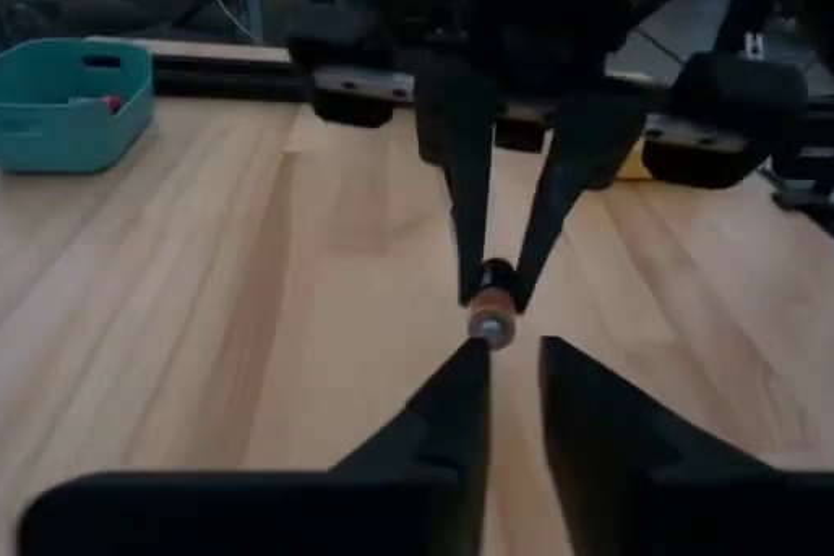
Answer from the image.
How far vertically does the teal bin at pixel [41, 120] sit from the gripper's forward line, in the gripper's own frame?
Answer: up: 3 cm
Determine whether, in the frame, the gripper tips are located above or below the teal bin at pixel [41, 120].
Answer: below
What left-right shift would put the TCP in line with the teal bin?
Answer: left: 31 cm
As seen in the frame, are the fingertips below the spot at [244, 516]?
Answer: no
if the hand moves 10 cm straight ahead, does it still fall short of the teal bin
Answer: yes
